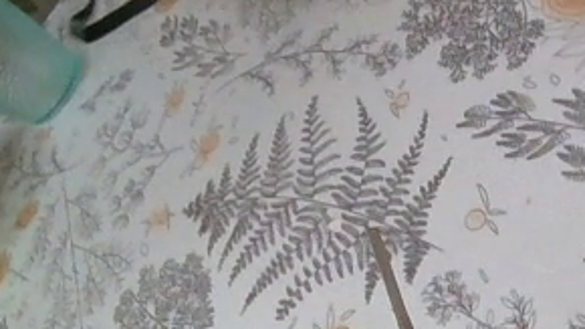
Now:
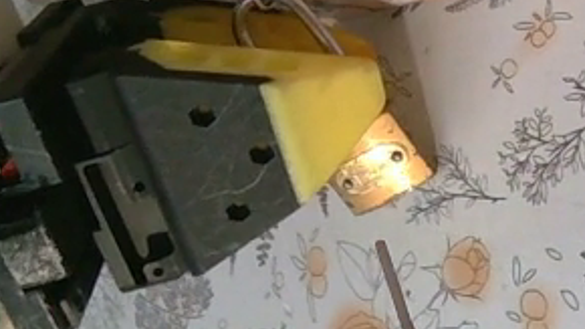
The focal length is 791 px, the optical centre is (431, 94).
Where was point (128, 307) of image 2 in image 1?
[110, 297]
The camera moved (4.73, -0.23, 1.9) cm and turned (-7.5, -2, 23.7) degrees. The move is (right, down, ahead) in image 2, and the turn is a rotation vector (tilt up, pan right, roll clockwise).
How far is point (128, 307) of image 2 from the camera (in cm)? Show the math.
Match in image 1: (110, 297)
Lens distortion: small
With the camera's turn undone = (110, 297) rotated by (7.5, 2, -23.7) degrees = (234, 291)
Parallax in x = 234 − 128 = 106 px
Pixels from centre = 234 − 431 = -197 px
Depth = (focal length × move right − pixels from centre × move ahead) ÷ parallax = (791 × 4.73 − (-197) × 1.9) ÷ 106 = (3741.43 − (-374.3)) ÷ 106 = 4115.73 ÷ 106 = 38.8 cm
